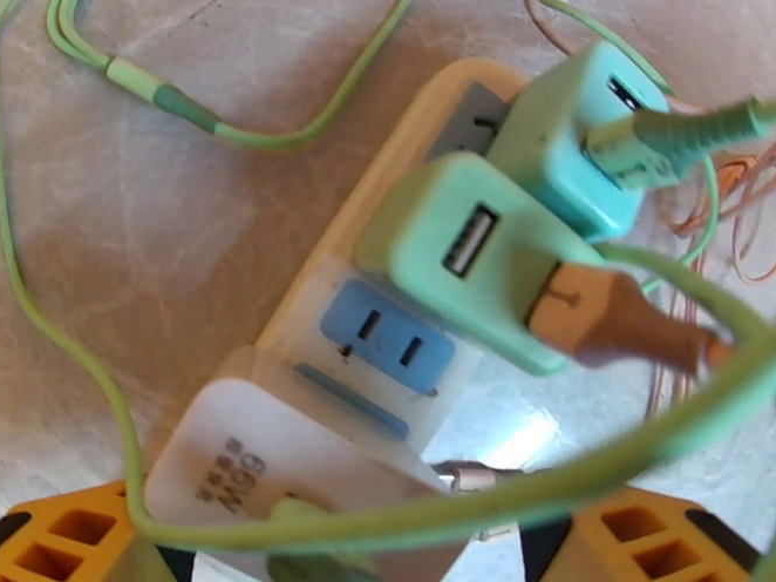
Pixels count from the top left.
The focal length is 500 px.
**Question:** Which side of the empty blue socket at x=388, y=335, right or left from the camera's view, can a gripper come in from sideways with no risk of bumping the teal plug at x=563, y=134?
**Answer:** left

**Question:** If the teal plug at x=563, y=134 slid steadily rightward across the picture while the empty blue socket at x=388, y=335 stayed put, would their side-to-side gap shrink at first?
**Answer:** no

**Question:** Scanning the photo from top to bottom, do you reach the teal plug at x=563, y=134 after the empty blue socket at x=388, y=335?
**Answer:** no

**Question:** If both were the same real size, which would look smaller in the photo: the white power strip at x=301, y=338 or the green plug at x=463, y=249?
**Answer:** the white power strip

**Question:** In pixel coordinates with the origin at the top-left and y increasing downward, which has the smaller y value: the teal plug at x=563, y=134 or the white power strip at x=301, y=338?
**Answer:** the teal plug

